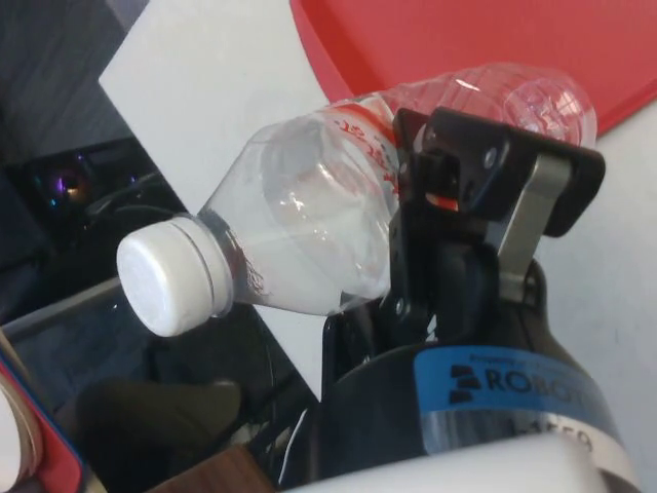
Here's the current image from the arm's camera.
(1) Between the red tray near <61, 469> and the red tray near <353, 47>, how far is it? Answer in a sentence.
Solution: The red tray near <353, 47> and the red tray near <61, 469> are 0.953 meters apart.
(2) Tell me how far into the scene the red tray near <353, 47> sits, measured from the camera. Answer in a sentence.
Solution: The image puts the red tray near <353, 47> at a depth of 0.514 meters.
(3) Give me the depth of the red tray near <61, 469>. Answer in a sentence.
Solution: Measured from the camera, the red tray near <61, 469> is 1.115 meters away.
